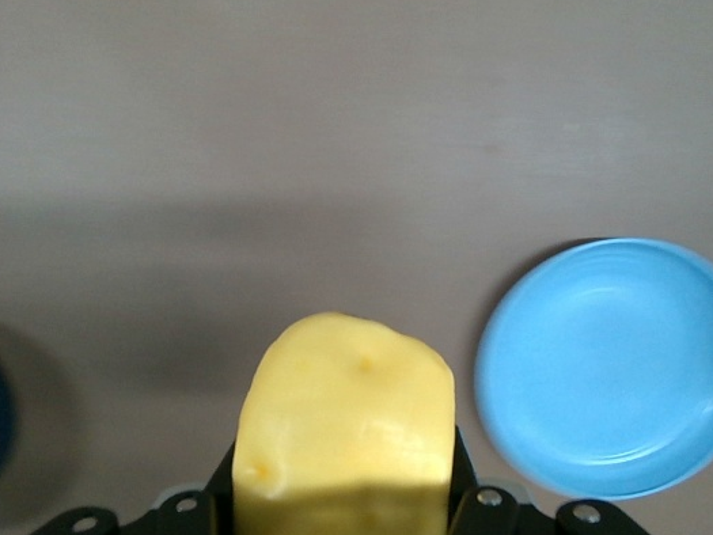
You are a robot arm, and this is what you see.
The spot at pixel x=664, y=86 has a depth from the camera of 35.2 cm.
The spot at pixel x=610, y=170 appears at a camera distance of 36.4 cm.
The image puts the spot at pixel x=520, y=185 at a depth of 36.9 cm.
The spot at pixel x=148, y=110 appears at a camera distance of 37.6 cm.
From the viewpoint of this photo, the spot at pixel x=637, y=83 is 35.3 cm away.
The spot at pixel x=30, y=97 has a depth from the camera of 38.0 cm.
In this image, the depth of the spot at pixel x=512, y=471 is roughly 40.3 cm.
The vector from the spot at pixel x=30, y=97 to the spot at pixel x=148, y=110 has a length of 8.4 cm.
